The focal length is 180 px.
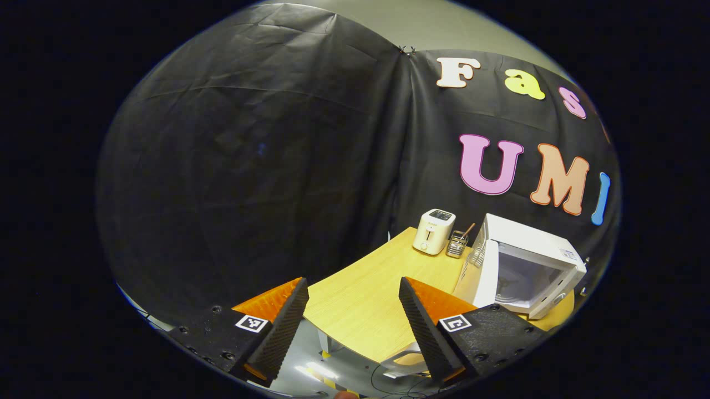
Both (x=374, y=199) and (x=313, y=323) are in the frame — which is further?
(x=374, y=199)

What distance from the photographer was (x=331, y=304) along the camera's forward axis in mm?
372

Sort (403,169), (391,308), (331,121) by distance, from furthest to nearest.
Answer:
(403,169), (331,121), (391,308)

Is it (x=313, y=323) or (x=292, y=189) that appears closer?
(x=313, y=323)

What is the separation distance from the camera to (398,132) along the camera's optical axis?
902 mm

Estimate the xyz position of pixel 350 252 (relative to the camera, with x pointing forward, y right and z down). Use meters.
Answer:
(0.909, -0.030, 0.305)

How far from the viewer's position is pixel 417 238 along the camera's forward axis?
2.271ft

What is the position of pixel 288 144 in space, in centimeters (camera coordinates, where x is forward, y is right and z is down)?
(50.6, -21.3, -20.8)

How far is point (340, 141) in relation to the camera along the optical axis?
0.653 m

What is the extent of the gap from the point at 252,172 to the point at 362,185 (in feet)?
1.617

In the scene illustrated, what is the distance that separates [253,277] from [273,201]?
1.073 ft

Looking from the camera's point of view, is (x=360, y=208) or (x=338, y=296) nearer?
(x=338, y=296)

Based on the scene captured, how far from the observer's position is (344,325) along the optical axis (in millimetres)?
310

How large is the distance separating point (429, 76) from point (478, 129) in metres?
0.509

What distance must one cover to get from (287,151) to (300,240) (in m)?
0.367

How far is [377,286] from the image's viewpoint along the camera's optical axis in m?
0.461

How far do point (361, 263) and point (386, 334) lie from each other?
11.75 inches

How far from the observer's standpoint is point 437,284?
18.68 inches

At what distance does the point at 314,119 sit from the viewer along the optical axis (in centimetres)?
54.4

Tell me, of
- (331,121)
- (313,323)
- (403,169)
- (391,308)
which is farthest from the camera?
(403,169)

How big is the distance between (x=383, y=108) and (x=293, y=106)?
510mm

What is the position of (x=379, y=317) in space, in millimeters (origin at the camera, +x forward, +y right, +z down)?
(342, 58, 321)

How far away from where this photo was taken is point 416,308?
0.090 metres
